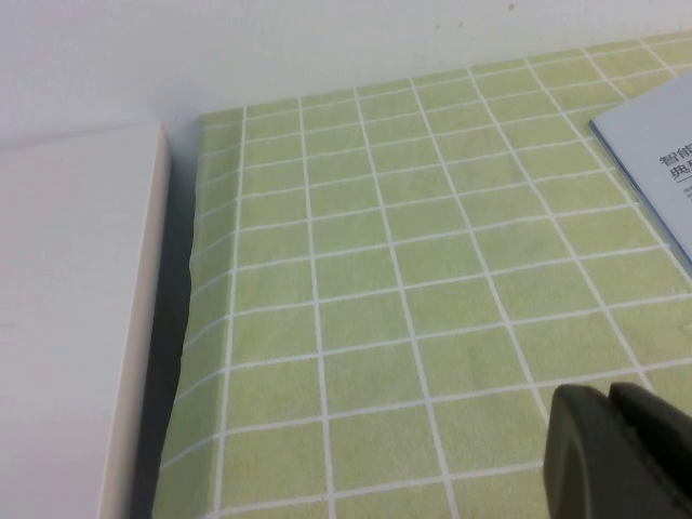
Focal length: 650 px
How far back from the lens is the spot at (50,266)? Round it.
46 centimetres

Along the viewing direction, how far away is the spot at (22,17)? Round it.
54 centimetres

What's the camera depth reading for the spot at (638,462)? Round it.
8 centimetres

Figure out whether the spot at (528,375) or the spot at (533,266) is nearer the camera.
the spot at (528,375)

